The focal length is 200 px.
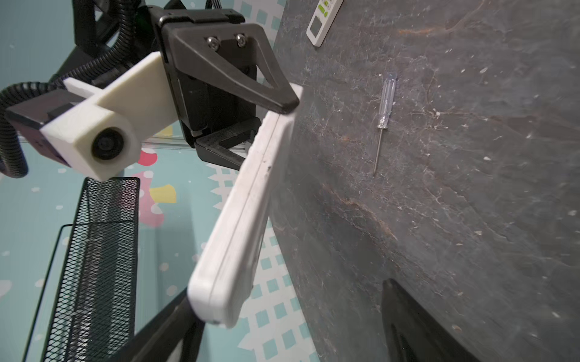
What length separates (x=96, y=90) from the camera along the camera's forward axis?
0.12 metres

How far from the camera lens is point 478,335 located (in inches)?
8.82

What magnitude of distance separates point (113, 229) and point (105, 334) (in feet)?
0.64

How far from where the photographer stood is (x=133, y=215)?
1.491 feet

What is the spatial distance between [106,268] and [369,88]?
0.61 meters

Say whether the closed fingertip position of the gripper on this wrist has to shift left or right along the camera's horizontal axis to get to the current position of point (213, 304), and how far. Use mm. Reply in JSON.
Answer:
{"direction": "left", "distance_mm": 24}

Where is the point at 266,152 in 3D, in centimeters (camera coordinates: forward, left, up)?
(10.0, 1.3, 1.0)

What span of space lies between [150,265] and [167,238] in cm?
7.1

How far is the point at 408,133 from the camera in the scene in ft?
0.94

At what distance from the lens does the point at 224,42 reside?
0.13m

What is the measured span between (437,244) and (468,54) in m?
0.21

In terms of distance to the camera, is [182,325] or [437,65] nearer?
[182,325]

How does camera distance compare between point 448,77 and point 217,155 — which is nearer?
point 217,155

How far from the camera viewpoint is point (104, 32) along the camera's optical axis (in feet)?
0.57

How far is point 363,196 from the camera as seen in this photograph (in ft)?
1.15

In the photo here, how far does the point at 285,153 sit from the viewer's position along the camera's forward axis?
12.3 cm

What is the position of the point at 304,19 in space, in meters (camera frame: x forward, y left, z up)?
(0.489, -0.025, 0.351)

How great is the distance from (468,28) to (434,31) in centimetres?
3.9

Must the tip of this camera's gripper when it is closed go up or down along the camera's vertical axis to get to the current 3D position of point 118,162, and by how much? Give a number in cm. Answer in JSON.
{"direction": "up", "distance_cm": 5.9}

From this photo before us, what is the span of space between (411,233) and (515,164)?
13.1 centimetres

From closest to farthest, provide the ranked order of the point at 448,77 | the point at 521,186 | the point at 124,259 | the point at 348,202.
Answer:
1. the point at 521,186
2. the point at 448,77
3. the point at 348,202
4. the point at 124,259

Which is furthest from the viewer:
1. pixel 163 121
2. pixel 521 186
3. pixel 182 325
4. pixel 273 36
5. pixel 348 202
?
pixel 273 36

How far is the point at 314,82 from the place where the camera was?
1.502 ft

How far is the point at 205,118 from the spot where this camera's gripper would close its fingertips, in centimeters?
14.4

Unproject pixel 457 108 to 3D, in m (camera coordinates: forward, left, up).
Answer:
(0.237, -0.192, 0.073)

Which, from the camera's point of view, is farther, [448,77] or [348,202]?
[348,202]

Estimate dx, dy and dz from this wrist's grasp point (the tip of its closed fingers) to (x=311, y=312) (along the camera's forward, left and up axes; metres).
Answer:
(0.382, -0.043, -0.250)
